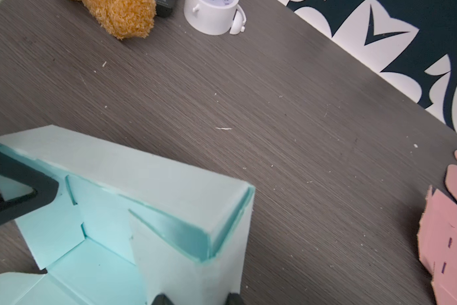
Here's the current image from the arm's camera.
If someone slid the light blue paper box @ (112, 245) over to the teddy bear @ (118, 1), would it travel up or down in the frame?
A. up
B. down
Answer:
A. up
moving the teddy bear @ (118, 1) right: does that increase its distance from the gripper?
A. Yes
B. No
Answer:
B. No
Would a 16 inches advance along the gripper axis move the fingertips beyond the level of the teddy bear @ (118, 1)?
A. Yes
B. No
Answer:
A. Yes
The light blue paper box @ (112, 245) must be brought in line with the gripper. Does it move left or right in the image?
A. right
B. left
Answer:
A. right
